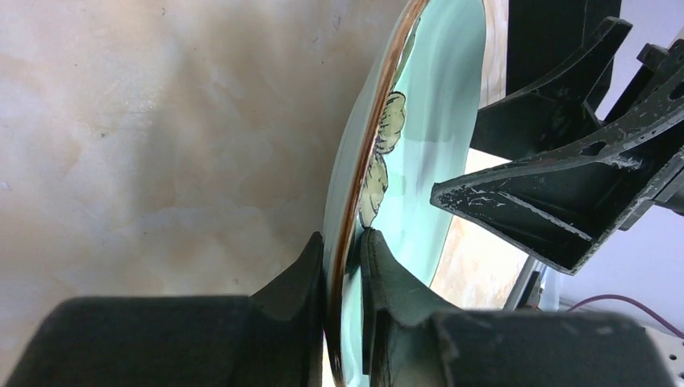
distance camera to the surface at column 382, row 171 (cm): 16
distance camera to the surface at column 60, row 177 (cm): 10
distance camera to the surface at column 327, row 126 (cm): 17
distance camera to the surface at column 385, row 317 (cm): 6
distance camera to the surface at column 465, row 293 (cm): 35
distance camera to the surface at column 485, row 215 (cm): 19
the surface at column 429, row 42 camera range (cm): 16
